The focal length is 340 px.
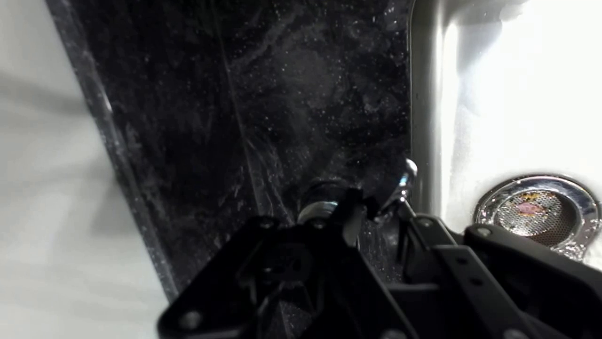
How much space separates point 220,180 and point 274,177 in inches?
1.93

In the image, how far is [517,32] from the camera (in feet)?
0.970

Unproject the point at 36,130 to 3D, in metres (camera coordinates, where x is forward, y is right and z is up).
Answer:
(0.127, -0.098, 0.015)

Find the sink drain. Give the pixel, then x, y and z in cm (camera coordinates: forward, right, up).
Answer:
[536, 204], at (37.7, 25.5, -3.7)

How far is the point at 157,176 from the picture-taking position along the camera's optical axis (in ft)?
0.562

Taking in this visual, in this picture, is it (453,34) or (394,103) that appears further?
(453,34)

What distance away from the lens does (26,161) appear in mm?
123

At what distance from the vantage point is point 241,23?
0.717 ft

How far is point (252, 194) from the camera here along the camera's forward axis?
0.274 meters

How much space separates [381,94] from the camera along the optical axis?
0.702 feet

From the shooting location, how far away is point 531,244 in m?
0.114

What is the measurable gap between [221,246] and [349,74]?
0.451ft

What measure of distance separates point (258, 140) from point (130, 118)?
10.8 centimetres

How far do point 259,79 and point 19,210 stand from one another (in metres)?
0.151

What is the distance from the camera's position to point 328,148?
240mm

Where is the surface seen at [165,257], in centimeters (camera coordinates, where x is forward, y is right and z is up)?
(18.0, -7.2, -4.5)

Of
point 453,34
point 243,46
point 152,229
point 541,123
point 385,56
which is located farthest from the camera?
point 541,123

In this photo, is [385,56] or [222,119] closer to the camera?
[385,56]
